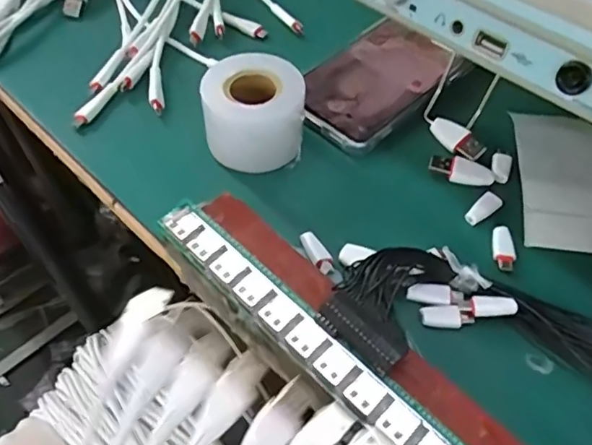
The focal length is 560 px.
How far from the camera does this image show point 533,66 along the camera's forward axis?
238mm

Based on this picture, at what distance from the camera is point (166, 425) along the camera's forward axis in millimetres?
215

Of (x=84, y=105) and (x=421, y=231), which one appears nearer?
(x=421, y=231)

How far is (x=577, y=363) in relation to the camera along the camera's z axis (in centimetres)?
24.7

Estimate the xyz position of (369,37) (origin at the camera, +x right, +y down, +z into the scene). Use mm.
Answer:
(52, -131, 394)

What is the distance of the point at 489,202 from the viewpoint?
311mm

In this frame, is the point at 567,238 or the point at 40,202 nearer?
the point at 567,238

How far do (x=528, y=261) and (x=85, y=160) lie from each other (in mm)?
264

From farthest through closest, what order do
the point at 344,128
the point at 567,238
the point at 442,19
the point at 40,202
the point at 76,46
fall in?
the point at 40,202, the point at 76,46, the point at 344,128, the point at 567,238, the point at 442,19

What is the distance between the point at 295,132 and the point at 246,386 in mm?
151

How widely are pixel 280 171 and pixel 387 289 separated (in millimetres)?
116

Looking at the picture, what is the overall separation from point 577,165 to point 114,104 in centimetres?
28.9

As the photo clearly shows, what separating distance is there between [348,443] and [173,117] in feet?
0.760

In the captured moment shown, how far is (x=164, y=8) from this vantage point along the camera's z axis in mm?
411

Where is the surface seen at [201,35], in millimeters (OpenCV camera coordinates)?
(-69, -137, 407)

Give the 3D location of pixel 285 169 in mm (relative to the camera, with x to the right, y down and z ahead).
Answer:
(-6, -32, 330)

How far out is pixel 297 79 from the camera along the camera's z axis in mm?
319

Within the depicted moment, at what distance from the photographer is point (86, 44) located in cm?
39.1

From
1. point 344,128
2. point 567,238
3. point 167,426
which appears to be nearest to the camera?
point 167,426

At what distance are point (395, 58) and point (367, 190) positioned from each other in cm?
11.0

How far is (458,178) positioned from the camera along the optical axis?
323 mm

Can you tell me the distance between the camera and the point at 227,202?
295mm

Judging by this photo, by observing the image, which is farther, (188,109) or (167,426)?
(188,109)
